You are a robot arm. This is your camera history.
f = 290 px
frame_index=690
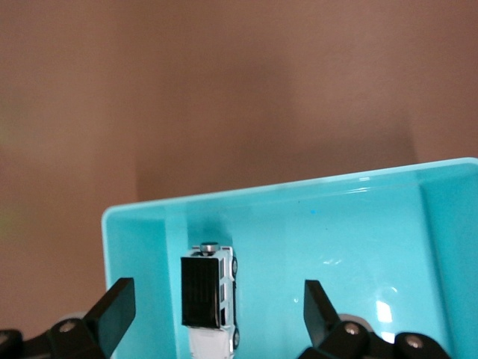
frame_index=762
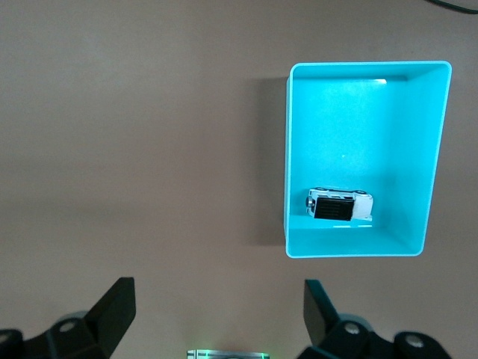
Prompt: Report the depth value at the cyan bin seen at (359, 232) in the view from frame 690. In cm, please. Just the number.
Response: 30.9

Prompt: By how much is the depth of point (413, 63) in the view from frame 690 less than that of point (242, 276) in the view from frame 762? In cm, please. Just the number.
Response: 32.2

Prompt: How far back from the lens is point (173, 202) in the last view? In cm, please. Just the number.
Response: 59.0

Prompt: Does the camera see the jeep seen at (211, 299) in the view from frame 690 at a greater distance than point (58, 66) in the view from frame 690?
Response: nope

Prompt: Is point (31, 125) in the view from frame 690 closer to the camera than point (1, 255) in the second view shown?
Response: yep

